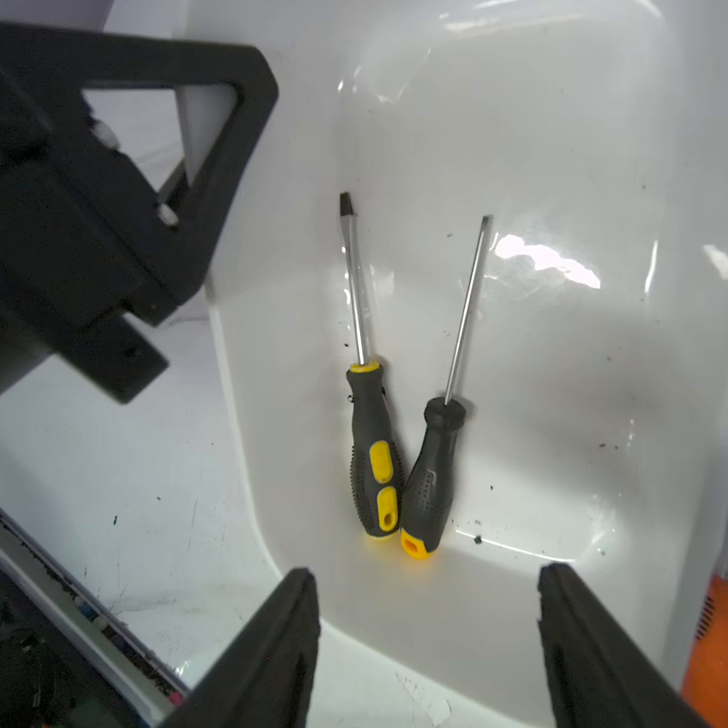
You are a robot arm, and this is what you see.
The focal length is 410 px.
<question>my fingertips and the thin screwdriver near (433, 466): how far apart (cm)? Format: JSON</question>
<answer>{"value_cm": 9.1}</answer>
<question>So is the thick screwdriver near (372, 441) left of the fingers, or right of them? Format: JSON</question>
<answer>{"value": "left"}</answer>
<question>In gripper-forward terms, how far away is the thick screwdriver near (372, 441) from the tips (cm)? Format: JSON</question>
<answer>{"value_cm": 9.3}</answer>
